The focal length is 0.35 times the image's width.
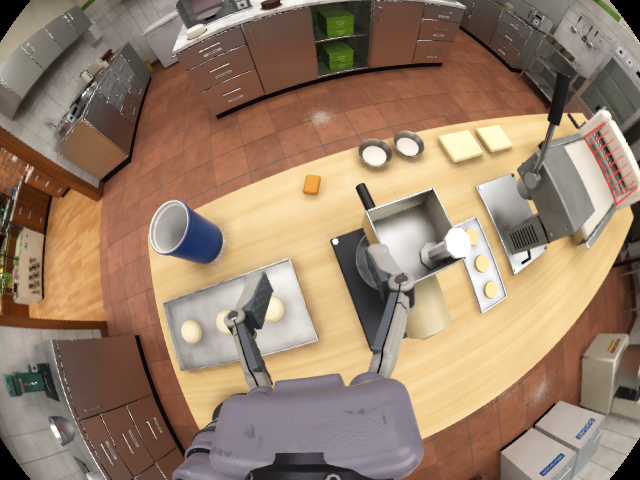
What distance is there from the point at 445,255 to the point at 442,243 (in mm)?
16

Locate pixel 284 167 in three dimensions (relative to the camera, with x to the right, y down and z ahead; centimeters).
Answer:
(-26.7, -54.5, 163.0)

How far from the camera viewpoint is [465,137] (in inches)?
22.08

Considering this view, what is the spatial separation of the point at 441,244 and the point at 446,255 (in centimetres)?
1.6

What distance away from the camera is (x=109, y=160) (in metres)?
1.661

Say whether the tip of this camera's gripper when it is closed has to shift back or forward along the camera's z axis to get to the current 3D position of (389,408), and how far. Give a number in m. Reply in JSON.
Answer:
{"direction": "back", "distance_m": 0.087}

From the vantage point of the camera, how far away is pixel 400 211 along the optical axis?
1.115ft

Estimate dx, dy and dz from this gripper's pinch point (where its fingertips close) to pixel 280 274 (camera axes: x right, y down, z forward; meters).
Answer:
(-0.092, 0.059, 0.399)

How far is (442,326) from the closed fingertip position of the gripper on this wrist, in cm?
27.3

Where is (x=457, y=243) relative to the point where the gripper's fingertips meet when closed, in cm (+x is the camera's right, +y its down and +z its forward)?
(16.3, -1.9, 10.4)

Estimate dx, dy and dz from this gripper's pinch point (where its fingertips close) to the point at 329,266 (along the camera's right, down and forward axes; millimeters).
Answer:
(24, 39, 398)

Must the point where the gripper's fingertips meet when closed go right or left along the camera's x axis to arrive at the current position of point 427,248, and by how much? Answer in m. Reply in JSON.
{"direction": "right", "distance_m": 0.161}

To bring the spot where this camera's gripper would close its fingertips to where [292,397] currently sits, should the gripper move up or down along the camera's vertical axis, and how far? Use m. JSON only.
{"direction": "down", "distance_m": 0.019}

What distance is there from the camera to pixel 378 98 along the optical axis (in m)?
1.749

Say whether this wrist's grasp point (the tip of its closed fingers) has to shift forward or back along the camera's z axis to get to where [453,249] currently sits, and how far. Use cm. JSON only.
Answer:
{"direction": "forward", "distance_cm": 10.3}

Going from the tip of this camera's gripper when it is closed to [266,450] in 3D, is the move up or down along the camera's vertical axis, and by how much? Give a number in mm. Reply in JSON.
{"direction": "down", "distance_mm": 26}

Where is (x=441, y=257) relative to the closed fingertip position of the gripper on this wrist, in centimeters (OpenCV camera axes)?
(16.4, 0.1, 14.5)

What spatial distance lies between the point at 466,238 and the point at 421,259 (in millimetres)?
90

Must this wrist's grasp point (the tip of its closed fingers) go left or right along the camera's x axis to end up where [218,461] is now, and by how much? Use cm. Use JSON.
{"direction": "left", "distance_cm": 2.3}

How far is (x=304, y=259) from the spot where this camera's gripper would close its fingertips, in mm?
408
